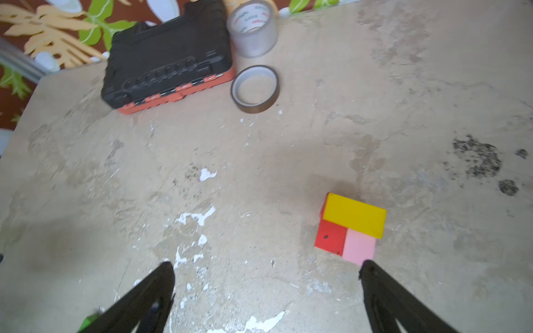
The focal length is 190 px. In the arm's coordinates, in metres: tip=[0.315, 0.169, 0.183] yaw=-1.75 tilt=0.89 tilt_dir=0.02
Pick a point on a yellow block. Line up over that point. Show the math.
Yellow block: at (348, 213)
Going straight down, the gripper lands at: (294, 258)
Offset right in the picture ≈ 0.066 m
Offset up in the picture ≈ 0.044 m
Picture right, in the arm's axes = (cos(yaw), sin(yaw)) = (cos(-1.75), sin(-1.75)) = (-0.178, -0.984)
Picture up, in the arm's axes = (-sin(yaw), cos(yaw)) = (0.984, -0.178)
Move = offset right * picture right + offset up * picture up = 0.066 * (-0.178, -0.984) + 0.044 * (0.984, -0.178) = (0.032, -0.073) m
Goal = tip + move = (0.315, 0.169) + (0.032, -0.073) = (0.347, 0.096) m
Length of the move = sqrt(0.032^2 + (-0.073)^2) = 0.080 m
Lined up to begin with (within 0.02 m)? 0.080 >= 0.02, so no
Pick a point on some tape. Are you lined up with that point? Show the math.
Tape: at (258, 70)
Going straight down, the gripper lands at: (294, 258)
Offset right in the picture ≈ -0.047 m
Offset up in the picture ≈ 0.308 m
Picture right, in the arm's axes = (cos(yaw), sin(yaw)) = (cos(-1.75), sin(-1.75)) = (-0.178, -0.984)
Picture up, in the arm's axes = (-sin(yaw), cos(yaw)) = (0.984, -0.178)
Move = offset right * picture right + offset up * picture up = -0.047 * (-0.178, -0.984) + 0.308 * (0.984, -0.178) = (0.311, -0.009) m
Goal = tip + move = (0.315, 0.169) + (0.311, -0.009) = (0.626, 0.160) m
Length of the move = sqrt(0.311^2 + (-0.009)^2) = 0.311 m
Lined up (within 0.02 m)? 0.311 >= 0.02, so no
